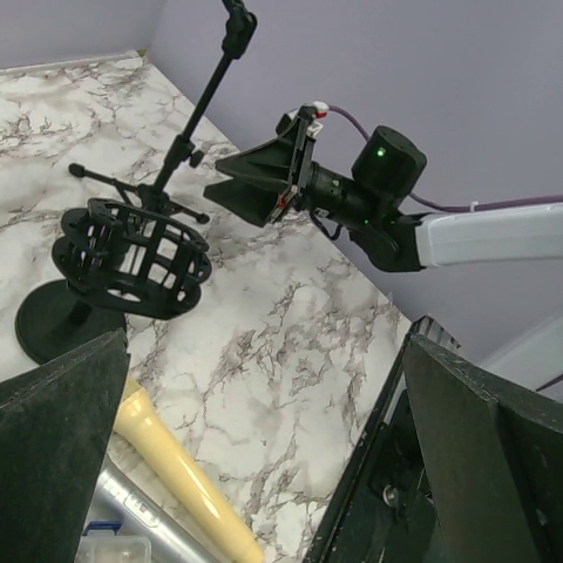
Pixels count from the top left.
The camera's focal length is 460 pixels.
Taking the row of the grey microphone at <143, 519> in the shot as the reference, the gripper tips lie above it.
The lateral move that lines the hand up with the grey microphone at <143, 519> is 11.5 centimetres left.
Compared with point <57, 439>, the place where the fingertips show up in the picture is higher.
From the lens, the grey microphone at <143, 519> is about 39.6 centimetres away.
